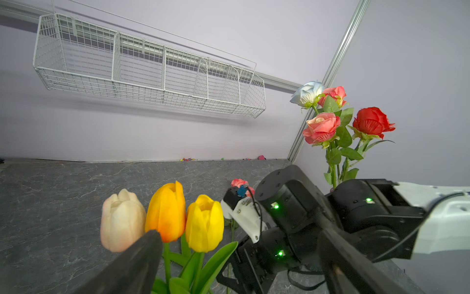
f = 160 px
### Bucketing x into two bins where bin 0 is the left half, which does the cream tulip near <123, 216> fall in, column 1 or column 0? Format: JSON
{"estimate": "column 0"}

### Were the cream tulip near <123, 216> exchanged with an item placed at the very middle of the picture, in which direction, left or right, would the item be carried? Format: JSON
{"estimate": "left"}

